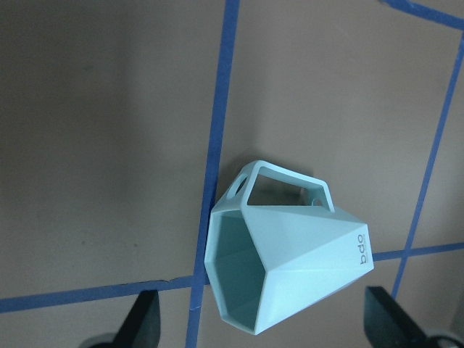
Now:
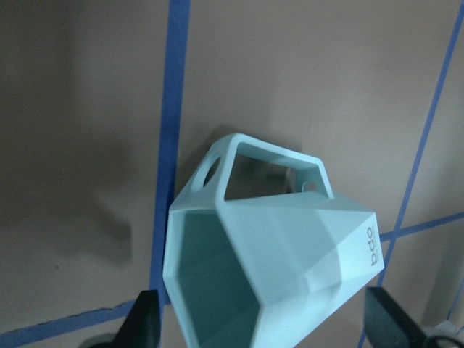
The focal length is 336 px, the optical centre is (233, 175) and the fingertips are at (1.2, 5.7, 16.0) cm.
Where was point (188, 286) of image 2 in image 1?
[222, 271]
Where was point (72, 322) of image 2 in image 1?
[142, 286]
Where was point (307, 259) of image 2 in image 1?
[304, 248]
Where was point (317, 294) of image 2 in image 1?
[311, 275]
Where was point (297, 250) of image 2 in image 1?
[297, 242]
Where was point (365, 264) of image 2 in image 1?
[355, 262]
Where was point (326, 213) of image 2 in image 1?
[324, 220]
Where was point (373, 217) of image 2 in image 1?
[364, 228]
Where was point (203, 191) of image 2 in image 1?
[234, 198]
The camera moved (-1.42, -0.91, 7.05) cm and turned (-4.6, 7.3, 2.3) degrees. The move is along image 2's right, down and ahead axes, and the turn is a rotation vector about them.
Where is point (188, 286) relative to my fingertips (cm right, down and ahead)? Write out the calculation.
In image 1: (222, 271)
Lens distortion: small
Without the rotation = (222, 271) rotated by (4.6, -7.3, -2.3) degrees = (183, 245)
Parallax in y = 245 - 286 = -41 px
Pixels from centre = 245 - 175 = 70 px
Depth = (focal length · move down - pixels from centre · move ahead) / parallax = (336 · (-0.91) - 70 · 7.05) / (-41) = (-305.76 - 493.5) / (-41) = -799.26 / (-41) = 19.5 cm
Right of the camera = (x - centre x) · depth / focal length = (188 - 233) · 19.5 / 336 = -2.6 cm
Down from the camera = (y - centre y) · depth / focal length = (286 - 175) · 19.5 / 336 = 6.4 cm
From the fingertips = (right, down, depth) - fingertips = (-2.6, 6.4, 19.5) - (1.2, 5.7, 16.0) = (-3.8, 0.7, 3.5) cm
If I closed now, would that point be between the fingertips? no
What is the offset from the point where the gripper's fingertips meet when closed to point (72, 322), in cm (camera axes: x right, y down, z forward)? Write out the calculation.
In image 1: (142, 286)
Lens distortion: small
Without the rotation = (142, 286) rotated by (4.6, -7.3, -2.3) degrees = (101, 265)
Parallax in y = 265 - 322 = -57 px
Pixels from centre = 265 - 175 = 90 px
Depth = (focal length · move down - pixels from centre · move ahead) / parallax = (336 · (-0.91) - 90 · 7.05) / (-57) = (-305.76 - 634.5) / (-57) = -940.26 / (-57) = 16.5 cm
Right of the camera = (x - centre x) · depth / focal length = (72 - 233) · 16.5 / 336 = -7.9 cm
Down from the camera = (y - centre y) · depth / focal length = (322 - 175) · 16.5 / 336 = 7.2 cm
From the fingertips = (right, down, depth) - fingertips = (-7.9, 7.2, 16.5) - (1.2, 5.7, 16.0) = (-9.1, 1.5, 0.5) cm
If I closed now, would that point be between the fingertips? no
